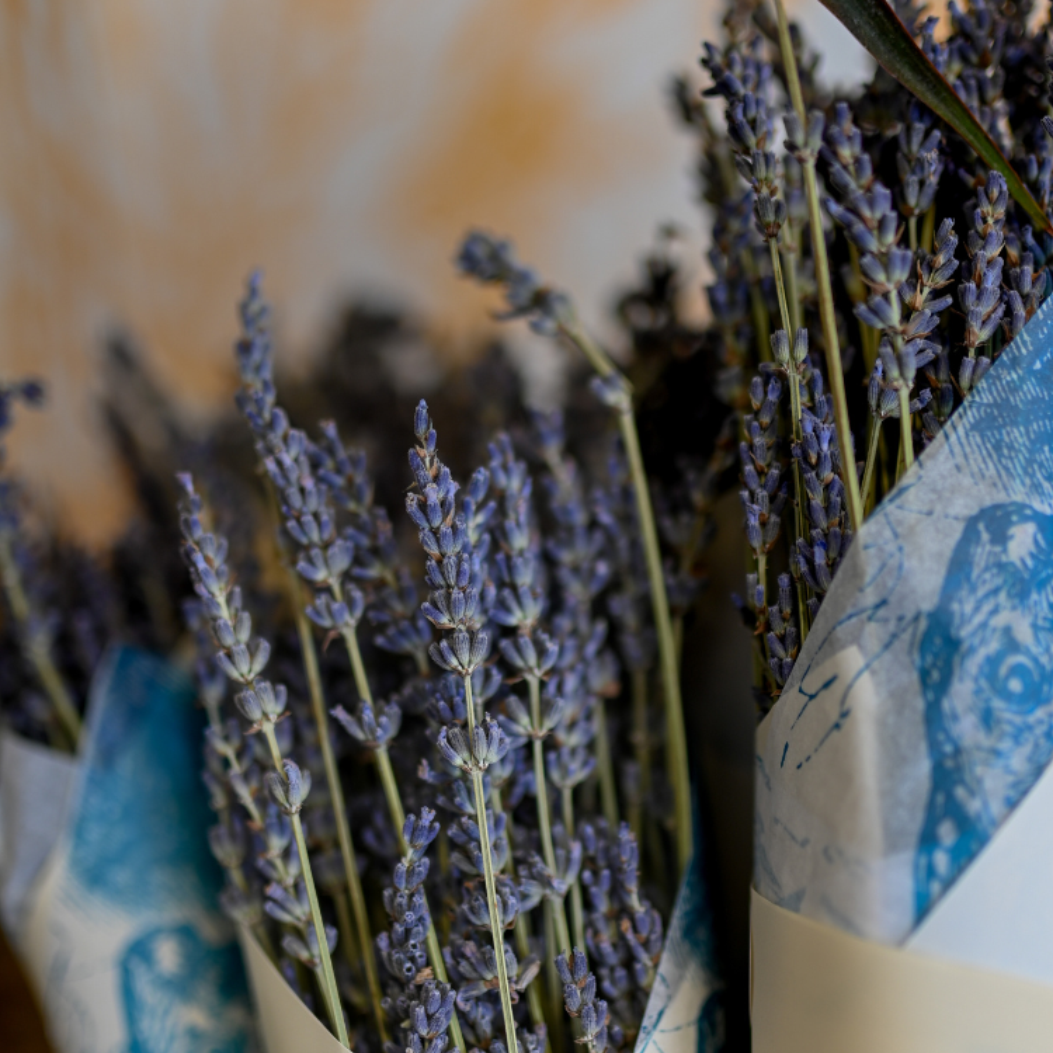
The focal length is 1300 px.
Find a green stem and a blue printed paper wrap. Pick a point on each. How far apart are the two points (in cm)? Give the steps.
Green stem: pixel (654, 597), depth ≈ 31.1 cm
Blue printed paper wrap: pixel (958, 636), depth ≈ 24.1 cm
Difference across the image ≈ 5.2 cm
Depth difference = 31.1 - 24.1 = 7.0 cm
Distance = √(difference across the image² + depth difference²) = √(5.2² + 7.0²) = 8.7 cm
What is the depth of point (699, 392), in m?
0.351
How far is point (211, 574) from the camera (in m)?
0.276
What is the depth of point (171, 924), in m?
0.360
